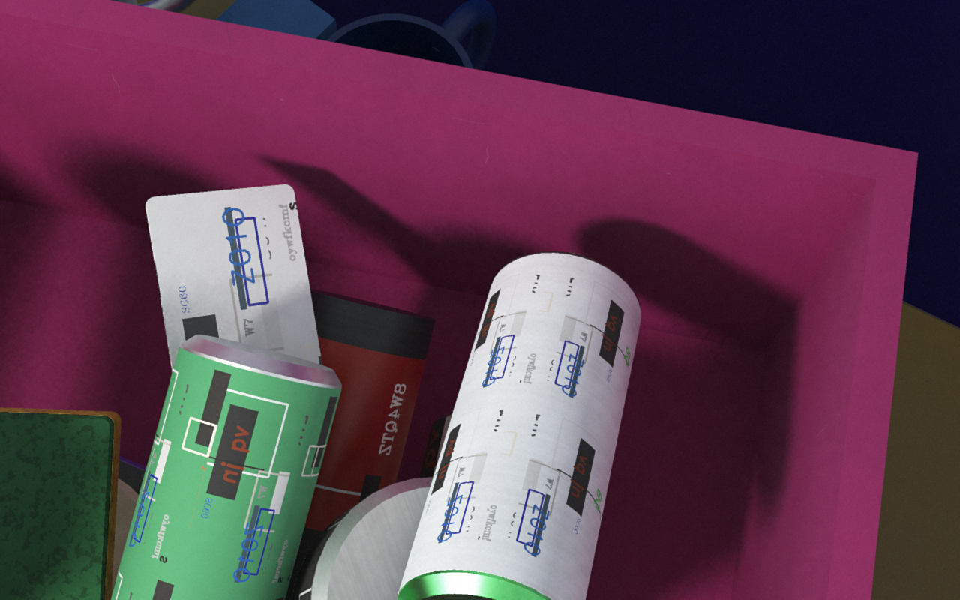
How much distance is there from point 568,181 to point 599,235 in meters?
0.042

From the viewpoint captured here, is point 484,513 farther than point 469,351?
No

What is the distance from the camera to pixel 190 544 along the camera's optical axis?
0.412 meters

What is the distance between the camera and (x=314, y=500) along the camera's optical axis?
1.595 ft

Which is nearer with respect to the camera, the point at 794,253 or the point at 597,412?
the point at 597,412

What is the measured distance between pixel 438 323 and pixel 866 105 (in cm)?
54.1

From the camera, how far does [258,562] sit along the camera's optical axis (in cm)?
41.8

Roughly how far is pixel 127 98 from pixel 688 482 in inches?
10.51

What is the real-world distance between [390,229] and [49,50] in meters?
0.147

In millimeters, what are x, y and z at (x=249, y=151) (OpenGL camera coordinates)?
(-84, 55, -502)

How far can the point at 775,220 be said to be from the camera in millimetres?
465

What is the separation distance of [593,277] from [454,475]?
0.289 ft

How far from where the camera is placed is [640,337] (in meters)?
0.583

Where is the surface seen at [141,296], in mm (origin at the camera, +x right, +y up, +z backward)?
(-145, 1, -587)

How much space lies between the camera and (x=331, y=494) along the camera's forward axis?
0.487 metres

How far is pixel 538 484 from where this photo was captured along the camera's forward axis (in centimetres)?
39.5

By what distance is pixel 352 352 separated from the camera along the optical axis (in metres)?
0.485

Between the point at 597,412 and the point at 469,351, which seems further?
the point at 469,351

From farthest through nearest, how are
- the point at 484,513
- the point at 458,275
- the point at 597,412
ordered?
the point at 458,275, the point at 597,412, the point at 484,513

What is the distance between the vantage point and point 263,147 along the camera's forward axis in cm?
49.7

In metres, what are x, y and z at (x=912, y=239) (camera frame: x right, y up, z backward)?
(0.358, 0.050, -1.135)

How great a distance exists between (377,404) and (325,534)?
60 mm

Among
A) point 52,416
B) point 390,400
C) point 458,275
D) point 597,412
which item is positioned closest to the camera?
point 597,412
